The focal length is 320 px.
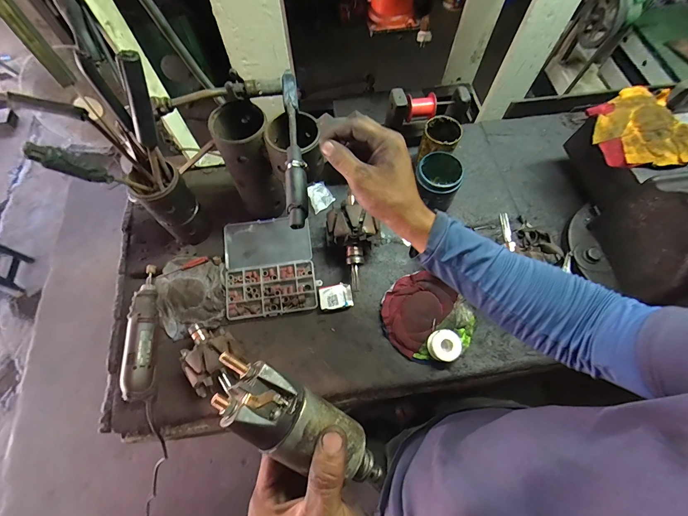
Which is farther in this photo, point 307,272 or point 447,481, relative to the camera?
point 307,272

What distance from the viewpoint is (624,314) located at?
0.982ft

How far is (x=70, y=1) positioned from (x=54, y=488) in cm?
164.8

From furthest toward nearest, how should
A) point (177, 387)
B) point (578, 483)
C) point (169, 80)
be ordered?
1. point (169, 80)
2. point (177, 387)
3. point (578, 483)

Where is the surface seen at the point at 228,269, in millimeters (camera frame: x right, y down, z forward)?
(-231, 24, 640)

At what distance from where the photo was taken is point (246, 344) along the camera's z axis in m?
0.607

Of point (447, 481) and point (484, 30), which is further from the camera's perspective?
point (484, 30)

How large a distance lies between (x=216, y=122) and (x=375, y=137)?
1.028ft

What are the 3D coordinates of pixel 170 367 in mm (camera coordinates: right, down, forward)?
(-321, 204, 594)

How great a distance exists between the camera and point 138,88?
1.432ft

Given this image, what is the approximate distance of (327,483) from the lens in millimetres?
221

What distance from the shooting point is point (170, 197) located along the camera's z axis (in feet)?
1.752

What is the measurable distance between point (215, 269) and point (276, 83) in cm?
36.7

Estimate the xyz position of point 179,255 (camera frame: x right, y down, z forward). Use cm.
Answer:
(-34.0, -0.5, 66.4)

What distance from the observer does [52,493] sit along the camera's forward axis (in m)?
1.222

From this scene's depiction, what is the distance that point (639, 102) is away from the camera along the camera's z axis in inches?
23.47

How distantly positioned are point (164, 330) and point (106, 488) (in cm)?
101.5

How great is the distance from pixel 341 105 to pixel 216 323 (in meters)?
0.817

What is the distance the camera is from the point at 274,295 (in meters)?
0.624

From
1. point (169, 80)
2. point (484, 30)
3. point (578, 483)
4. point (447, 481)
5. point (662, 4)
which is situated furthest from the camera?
point (662, 4)

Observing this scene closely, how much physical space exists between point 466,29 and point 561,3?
1.329 ft

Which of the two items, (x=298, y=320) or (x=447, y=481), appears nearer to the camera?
(x=447, y=481)

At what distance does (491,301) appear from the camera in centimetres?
35.0
